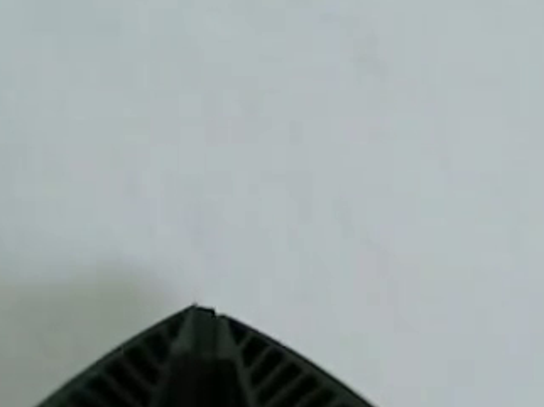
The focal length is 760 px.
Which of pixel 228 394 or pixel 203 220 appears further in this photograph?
pixel 203 220

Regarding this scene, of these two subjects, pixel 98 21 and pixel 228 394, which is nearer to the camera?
pixel 228 394

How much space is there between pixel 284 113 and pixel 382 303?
41 mm

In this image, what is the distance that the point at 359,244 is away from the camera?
143 mm

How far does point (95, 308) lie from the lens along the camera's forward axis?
0.143m

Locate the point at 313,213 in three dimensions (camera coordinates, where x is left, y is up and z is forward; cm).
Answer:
(-0.8, -0.2, 14.5)

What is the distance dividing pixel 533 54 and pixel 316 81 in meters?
0.042

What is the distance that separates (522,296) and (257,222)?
5.1 centimetres

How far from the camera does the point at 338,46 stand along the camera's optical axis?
15.1cm

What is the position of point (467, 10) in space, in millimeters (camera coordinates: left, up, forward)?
(-38, 37, 151)

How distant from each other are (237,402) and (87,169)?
60 mm

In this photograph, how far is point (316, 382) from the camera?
0.355 feet

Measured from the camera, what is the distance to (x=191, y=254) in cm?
14.4

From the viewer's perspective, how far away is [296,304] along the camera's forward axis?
14.1cm

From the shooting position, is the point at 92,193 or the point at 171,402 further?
the point at 92,193

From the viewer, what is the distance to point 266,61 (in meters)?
0.151

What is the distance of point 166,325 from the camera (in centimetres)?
12.1

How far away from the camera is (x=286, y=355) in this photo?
11.4 cm

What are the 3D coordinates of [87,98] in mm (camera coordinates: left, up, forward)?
(36, 21, 151)

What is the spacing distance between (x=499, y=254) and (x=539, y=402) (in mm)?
27
